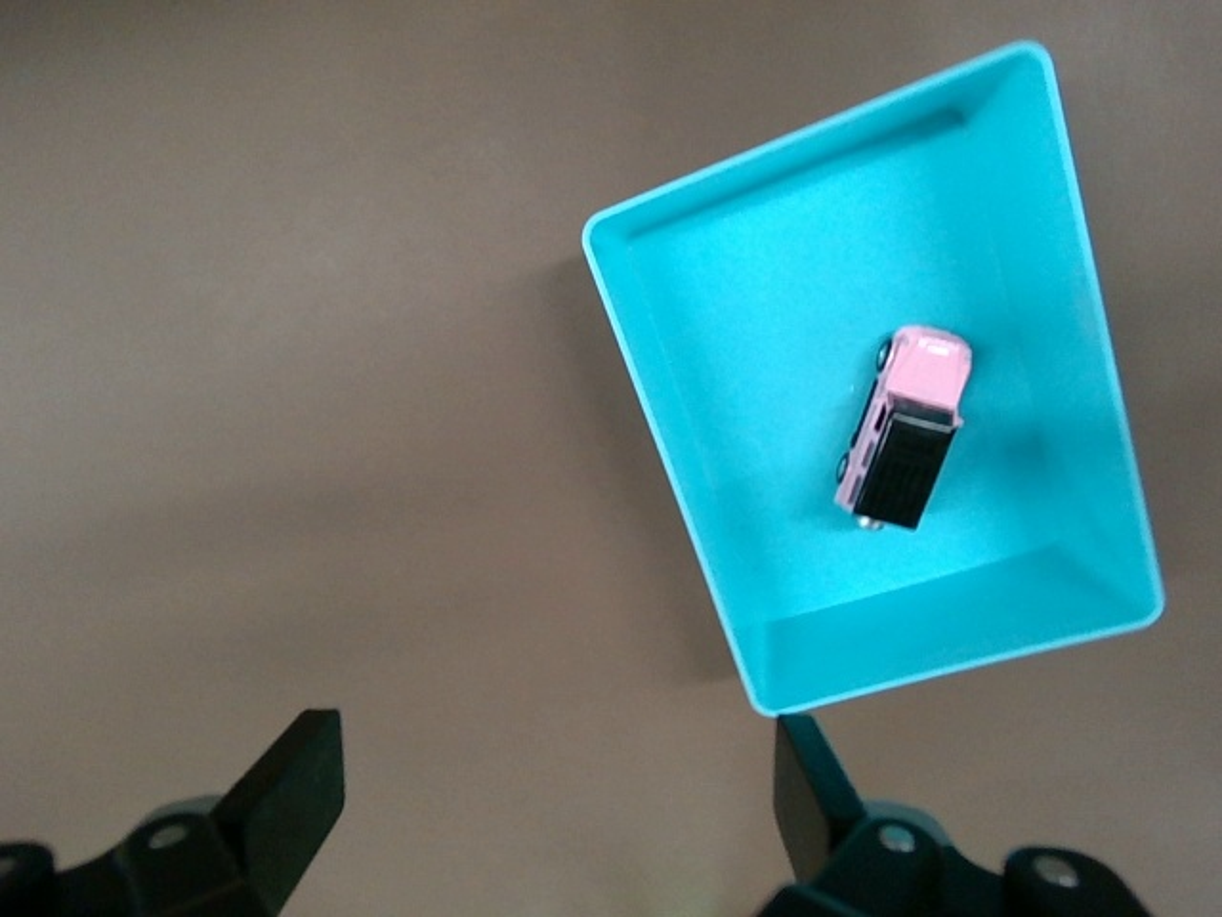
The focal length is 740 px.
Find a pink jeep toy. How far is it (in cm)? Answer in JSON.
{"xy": [902, 425], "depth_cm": 44.7}
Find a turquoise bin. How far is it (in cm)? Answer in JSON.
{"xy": [659, 394], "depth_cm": 46.5}
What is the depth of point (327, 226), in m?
0.513
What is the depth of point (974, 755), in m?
0.562
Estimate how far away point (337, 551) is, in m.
0.582
